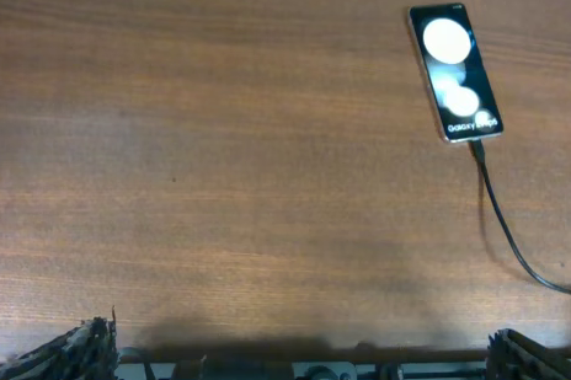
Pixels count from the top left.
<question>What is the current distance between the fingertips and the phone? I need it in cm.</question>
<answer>Roughly 42.4 cm.</answer>
